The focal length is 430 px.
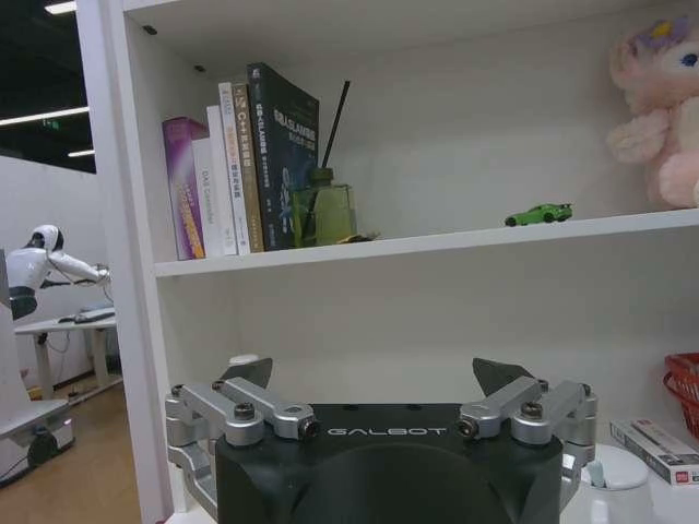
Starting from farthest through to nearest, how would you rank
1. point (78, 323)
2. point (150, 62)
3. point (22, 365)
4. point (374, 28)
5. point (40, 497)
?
1. point (22, 365)
2. point (78, 323)
3. point (40, 497)
4. point (374, 28)
5. point (150, 62)

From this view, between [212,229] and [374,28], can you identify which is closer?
[212,229]

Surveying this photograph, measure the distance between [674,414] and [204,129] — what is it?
867 mm

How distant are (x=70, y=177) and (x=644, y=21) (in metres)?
4.882

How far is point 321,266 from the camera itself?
2.547 feet

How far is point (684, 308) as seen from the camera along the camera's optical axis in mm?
689

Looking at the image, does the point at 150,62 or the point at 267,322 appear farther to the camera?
the point at 267,322

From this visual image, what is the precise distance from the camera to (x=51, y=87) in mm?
4376

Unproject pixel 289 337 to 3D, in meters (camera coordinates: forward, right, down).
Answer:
(0.795, -0.112, 0.129)

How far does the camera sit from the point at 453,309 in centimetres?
74.5

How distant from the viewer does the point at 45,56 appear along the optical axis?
4430 millimetres

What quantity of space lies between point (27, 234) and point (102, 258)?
78.1 cm

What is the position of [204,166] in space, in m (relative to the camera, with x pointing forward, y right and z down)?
(0.606, -0.206, -0.143)

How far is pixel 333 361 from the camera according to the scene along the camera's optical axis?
0.786 metres

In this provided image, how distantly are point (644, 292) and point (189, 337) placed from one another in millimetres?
725

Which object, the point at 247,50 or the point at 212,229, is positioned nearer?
the point at 212,229

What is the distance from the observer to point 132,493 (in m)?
2.028

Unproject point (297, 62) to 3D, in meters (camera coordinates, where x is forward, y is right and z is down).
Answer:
(0.742, -0.092, -0.356)

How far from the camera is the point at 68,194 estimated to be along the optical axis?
4.266 metres

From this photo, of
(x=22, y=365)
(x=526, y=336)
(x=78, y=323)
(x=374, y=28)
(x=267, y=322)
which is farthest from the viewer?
(x=22, y=365)

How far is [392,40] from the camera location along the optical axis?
69.5 cm

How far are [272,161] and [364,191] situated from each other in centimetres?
21.1

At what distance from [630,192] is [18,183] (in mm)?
4624
